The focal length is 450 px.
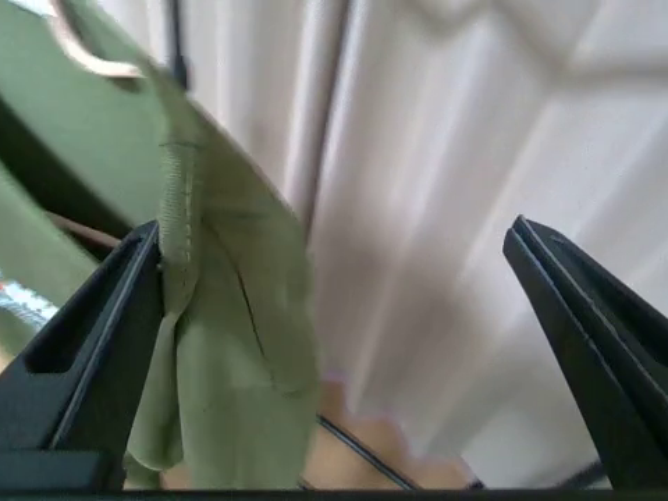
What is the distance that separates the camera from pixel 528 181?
0.581m

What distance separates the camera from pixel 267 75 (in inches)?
24.94

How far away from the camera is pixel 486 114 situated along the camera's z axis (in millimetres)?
558

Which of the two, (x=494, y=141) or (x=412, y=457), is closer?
(x=494, y=141)

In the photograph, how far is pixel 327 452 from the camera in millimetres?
1039

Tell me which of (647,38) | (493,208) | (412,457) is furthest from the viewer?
(412,457)

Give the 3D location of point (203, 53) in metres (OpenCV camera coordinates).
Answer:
(-0.223, -0.337, 0.754)

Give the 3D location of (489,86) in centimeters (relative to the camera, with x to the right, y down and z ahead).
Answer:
(18.2, -19.2, 53.6)

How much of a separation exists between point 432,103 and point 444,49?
0.070 metres

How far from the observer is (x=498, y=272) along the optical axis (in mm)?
683

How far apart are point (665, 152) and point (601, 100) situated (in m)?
0.085

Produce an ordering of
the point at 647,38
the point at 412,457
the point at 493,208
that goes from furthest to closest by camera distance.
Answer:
1. the point at 412,457
2. the point at 493,208
3. the point at 647,38

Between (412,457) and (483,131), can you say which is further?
(412,457)

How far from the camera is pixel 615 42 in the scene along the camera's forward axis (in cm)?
44.5

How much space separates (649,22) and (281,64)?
0.420 meters

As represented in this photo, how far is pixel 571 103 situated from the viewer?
0.500m

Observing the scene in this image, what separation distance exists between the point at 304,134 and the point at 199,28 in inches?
9.74

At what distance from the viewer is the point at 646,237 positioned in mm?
539

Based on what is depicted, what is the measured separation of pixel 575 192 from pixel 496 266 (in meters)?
0.162

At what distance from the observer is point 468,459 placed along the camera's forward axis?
3.475 ft

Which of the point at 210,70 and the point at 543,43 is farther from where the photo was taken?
the point at 210,70

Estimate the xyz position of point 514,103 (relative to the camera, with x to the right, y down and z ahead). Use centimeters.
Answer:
(21.0, -17.2, 53.3)

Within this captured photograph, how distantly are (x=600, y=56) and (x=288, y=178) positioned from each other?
484 mm
